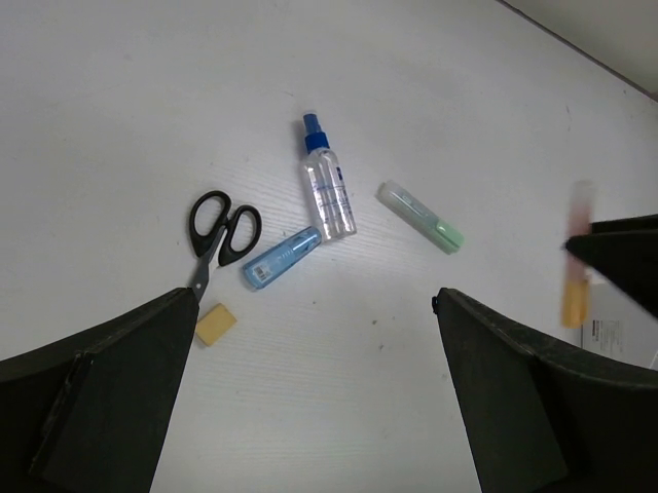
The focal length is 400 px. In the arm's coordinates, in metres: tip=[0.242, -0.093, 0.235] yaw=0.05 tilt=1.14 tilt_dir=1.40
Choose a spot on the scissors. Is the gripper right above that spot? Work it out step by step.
Scissors: at (217, 230)
Where the gripper would land: (218, 317)
Offset right in the picture ≈ -0.003 m
Offset up in the picture ≈ 0.076 m
Picture right, in the arm's axes = (cos(yaw), sin(yaw)) = (cos(0.05), sin(0.05)) = (0.999, 0.050)
Picture up, in the arm's axes = (-sin(yaw), cos(yaw)) = (-0.050, 0.999)
Move = offset right × picture right + offset up × picture up = -0.003 × (0.999, 0.050) + 0.076 × (-0.050, 0.999) = (-0.007, 0.076) m
Goal = tip + move = (0.242, -0.093) + (-0.007, 0.076) = (0.235, -0.017) m
Distance to move = √((-0.007)² + 0.076²) = 0.076 m
Lined up (within 0.02 m)? 0.076 ≥ 0.02, so no
